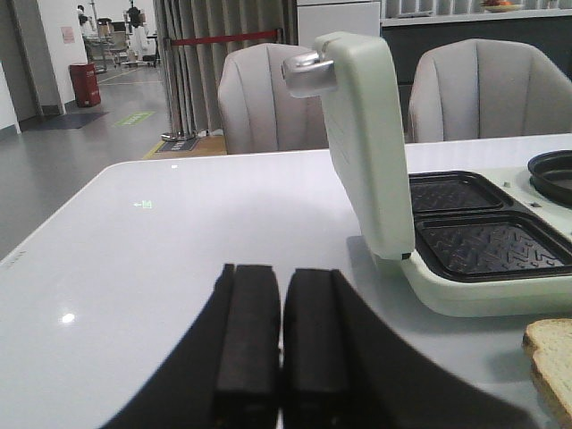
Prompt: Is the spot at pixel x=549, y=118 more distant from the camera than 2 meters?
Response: Nope

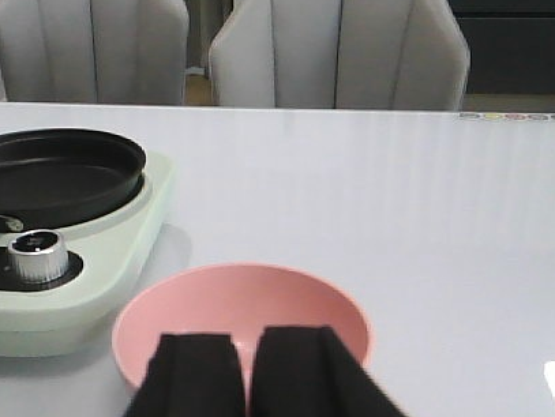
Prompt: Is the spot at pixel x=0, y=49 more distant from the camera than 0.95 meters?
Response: Yep

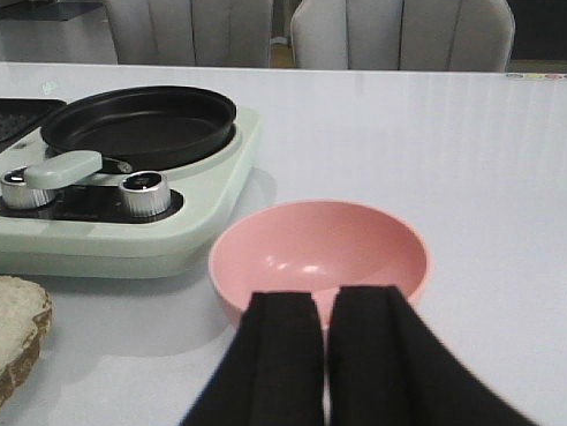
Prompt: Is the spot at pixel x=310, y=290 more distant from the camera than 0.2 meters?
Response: Yep

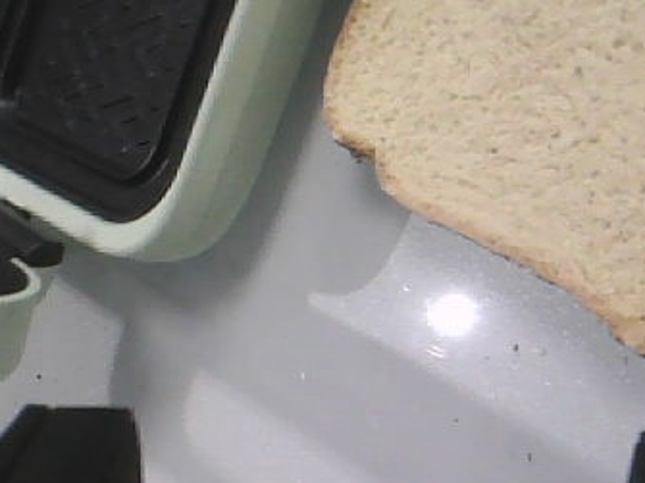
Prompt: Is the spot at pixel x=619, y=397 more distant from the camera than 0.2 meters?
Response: Yep

